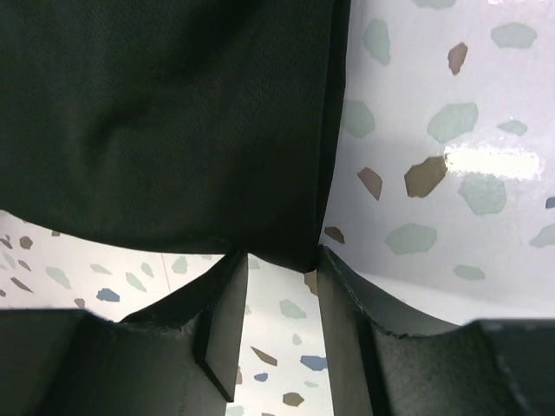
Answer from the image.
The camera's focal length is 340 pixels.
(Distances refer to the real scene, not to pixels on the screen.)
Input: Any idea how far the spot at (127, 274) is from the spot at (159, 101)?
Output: 0.116 metres
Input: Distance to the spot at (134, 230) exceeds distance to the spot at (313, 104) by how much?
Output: 0.046 metres
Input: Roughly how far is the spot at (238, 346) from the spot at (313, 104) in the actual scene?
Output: 0.086 metres
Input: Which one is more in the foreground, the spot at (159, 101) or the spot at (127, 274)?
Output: The spot at (159, 101)
